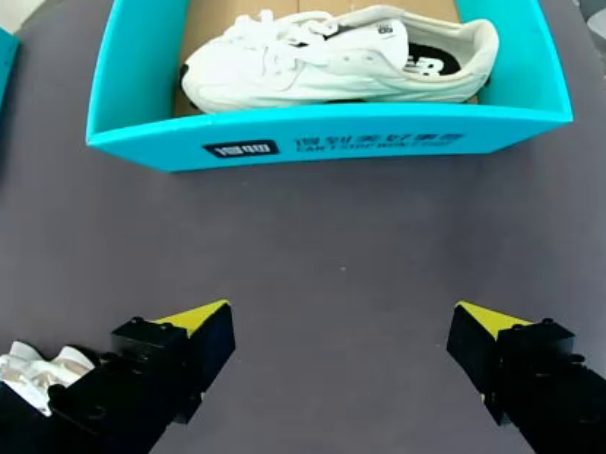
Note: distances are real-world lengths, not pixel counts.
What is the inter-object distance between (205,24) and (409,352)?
1.485ft

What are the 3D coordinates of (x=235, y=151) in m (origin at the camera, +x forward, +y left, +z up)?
(0.243, 0.056, 0.061)

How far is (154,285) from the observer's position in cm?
31.8

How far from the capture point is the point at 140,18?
0.673 feet

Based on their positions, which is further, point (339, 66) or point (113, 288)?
point (113, 288)

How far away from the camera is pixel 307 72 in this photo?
0.22 m

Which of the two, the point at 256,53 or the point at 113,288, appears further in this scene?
the point at 113,288

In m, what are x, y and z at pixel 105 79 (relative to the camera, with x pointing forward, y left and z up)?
(0.176, 0.153, 0.103)

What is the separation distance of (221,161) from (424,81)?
0.19m

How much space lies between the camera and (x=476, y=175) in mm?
302

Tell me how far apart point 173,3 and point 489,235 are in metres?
0.45

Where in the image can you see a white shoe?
[338,60]

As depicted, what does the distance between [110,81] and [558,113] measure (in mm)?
349

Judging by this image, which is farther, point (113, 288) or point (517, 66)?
point (113, 288)

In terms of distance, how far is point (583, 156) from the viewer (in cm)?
29.4

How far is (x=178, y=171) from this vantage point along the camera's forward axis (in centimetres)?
31.1

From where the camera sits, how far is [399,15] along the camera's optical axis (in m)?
0.20

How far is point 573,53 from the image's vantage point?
0.950 ft
